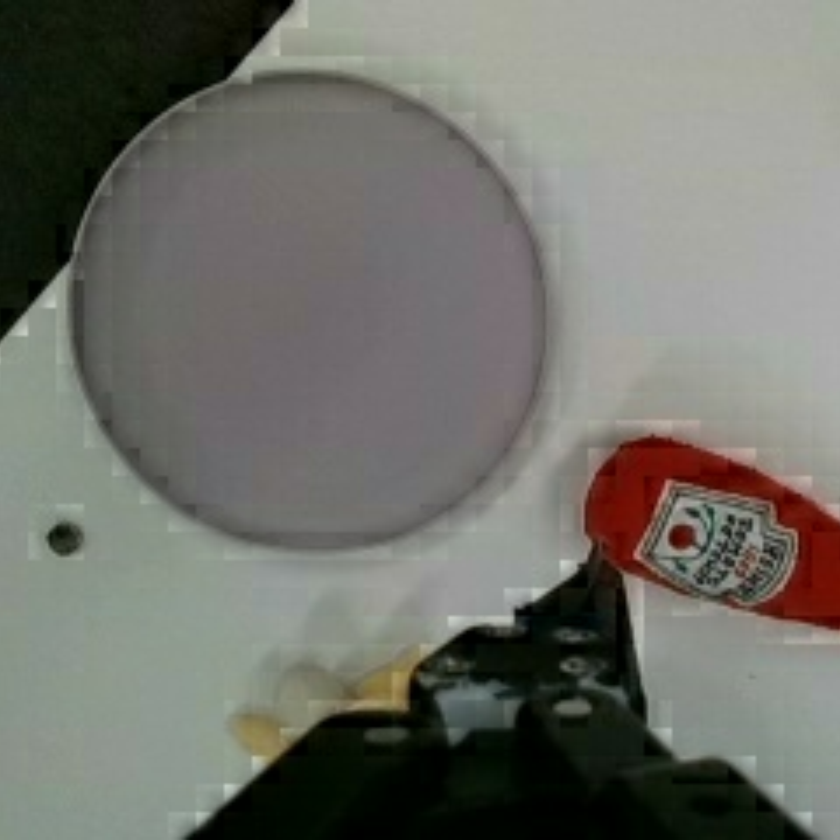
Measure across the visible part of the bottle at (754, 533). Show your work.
True size ~ 6.6 cm
Edges: (731, 602), (772, 480)
Size in the image = sqrt((772 - 731)**2 + (602 - 480)**2) = 129 px
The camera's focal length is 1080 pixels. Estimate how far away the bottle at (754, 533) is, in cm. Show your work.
Depth = focal length * true size / size in the image = 1080 * 6.6 / 129 = 55.3 cm
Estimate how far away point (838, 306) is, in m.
0.587
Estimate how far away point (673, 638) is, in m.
0.581
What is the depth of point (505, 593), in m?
0.573
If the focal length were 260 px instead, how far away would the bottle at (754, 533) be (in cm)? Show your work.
Depth = focal length * true size / size in the image = 260 * 6.6 / 129 = 13.3 cm
